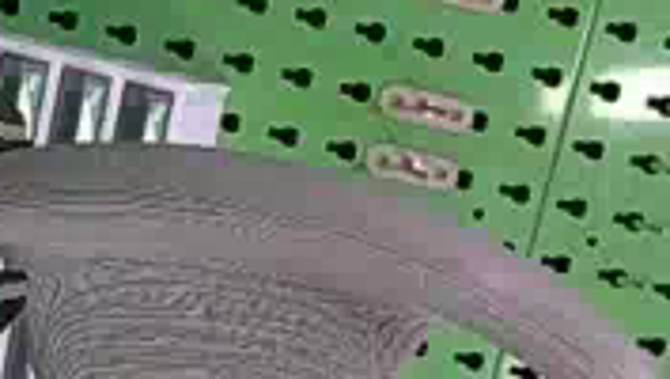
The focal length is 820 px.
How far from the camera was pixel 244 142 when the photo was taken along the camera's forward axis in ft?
2.16

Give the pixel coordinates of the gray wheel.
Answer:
(304, 210)

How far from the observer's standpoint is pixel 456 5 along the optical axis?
0.64 metres

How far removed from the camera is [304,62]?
65.1cm

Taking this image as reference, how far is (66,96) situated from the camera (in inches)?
21.67

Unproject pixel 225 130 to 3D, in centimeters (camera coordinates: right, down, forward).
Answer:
(-8.8, -4.7, 65.8)

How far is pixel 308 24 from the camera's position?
2.135 ft

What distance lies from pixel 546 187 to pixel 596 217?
47 mm

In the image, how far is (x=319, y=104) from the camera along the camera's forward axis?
2.147 feet

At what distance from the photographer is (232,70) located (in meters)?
0.65

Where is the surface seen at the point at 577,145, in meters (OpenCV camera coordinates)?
(0.202, -0.036, 0.679)

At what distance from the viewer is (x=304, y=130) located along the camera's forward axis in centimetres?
65.6
